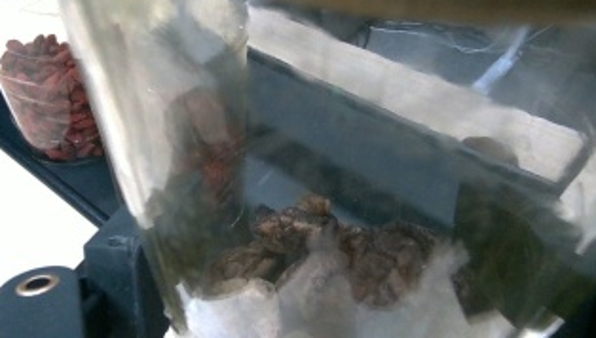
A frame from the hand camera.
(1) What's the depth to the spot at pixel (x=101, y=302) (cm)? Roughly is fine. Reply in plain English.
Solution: The camera is 7 centimeters from the spot at pixel (x=101, y=302).
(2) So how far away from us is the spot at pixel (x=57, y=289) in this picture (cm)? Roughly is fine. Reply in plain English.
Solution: Around 6 centimeters.
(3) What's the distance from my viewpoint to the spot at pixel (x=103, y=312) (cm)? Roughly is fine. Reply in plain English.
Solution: About 7 centimeters from the camera.
